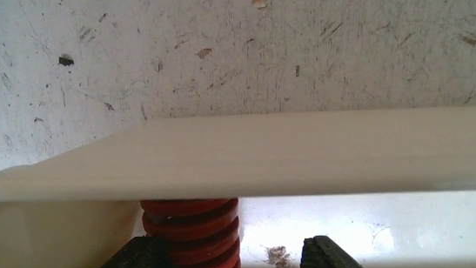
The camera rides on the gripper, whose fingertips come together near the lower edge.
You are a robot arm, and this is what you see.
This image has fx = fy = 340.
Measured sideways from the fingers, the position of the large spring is 10 mm to the left.
